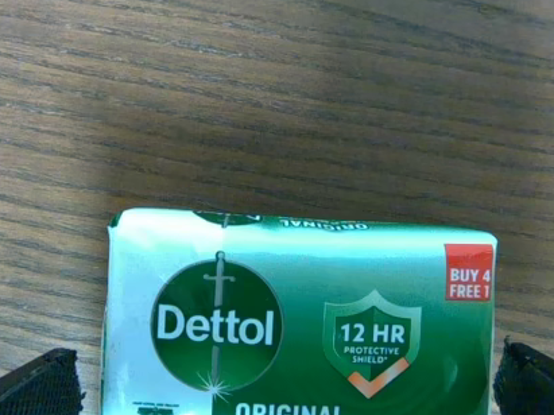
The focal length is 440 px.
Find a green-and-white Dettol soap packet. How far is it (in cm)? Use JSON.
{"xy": [298, 336], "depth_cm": 9.1}
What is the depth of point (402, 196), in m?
0.12
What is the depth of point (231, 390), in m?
0.09
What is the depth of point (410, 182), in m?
0.12
